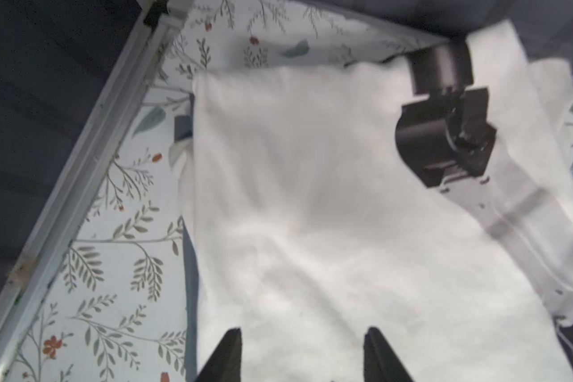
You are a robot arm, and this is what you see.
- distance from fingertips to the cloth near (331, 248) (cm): 8.4
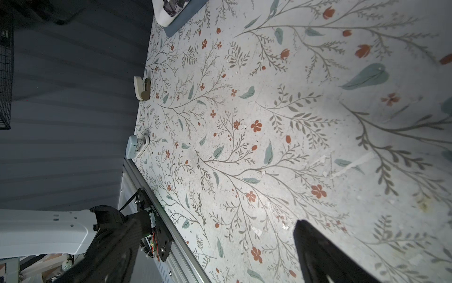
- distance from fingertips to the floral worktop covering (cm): 15.3
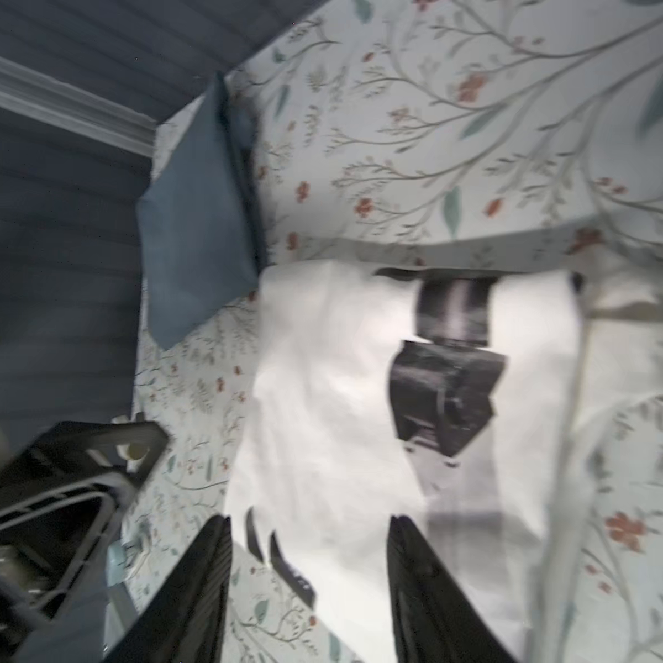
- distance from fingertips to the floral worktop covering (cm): 20.9
